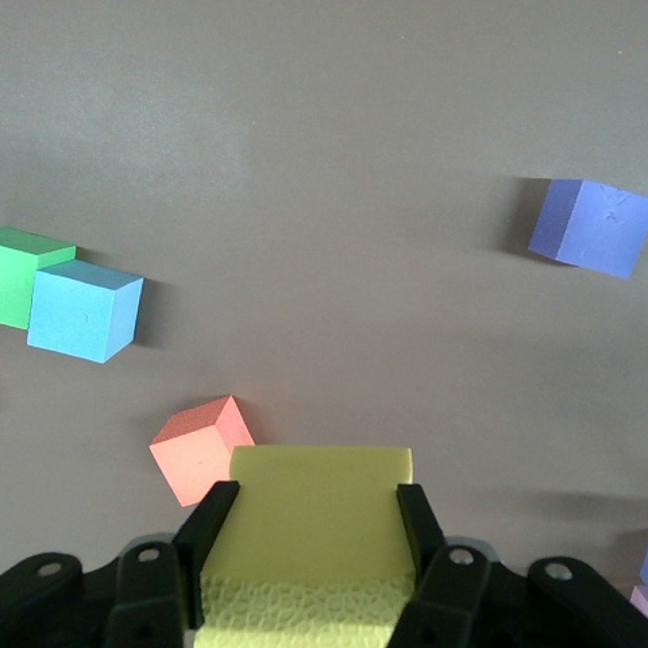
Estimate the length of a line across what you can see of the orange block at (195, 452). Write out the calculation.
Physical span ~ 8.0 cm
Edges: (162, 471), (245, 424)
Span in pixels = sqrt((245 - 162)**2 + (471 - 424)**2) = 95 px
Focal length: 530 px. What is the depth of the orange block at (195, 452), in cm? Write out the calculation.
Depth = focal length * physical span / span in pixels = 530 * 8.0 / 95 = 44.6 cm
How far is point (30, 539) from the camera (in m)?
0.514
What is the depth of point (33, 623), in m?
0.098
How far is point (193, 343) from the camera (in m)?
0.462
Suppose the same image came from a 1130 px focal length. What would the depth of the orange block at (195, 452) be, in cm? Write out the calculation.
Depth = focal length * physical span / span in pixels = 1130 * 8.0 / 95 = 95.2 cm
